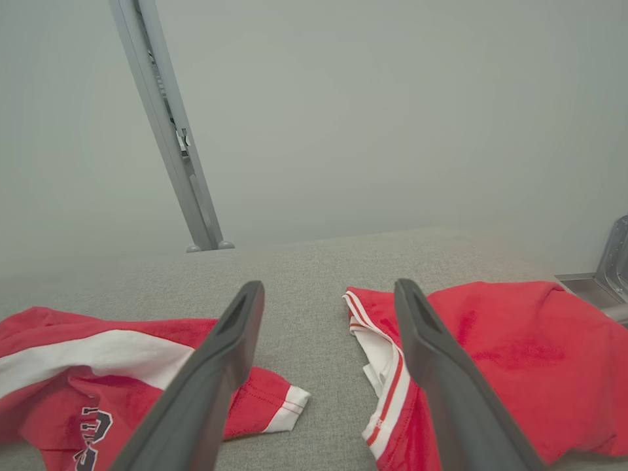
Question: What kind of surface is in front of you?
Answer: A grey, speckled, fabric-like surface

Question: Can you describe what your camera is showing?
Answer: Two crumpled red and white pieces of clothing lie on a grey surface in front of a pale wall with a metal rail, with the gripper's two dark fingers in the foreground.

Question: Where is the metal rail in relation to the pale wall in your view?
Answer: The metal rail is upright against the pale wall, on the left side of the view.

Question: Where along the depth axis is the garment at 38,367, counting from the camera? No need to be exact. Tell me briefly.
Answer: Somewhere near 212 millimetres.

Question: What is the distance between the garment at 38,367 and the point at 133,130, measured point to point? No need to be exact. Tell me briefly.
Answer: It's about 603 millimetres.

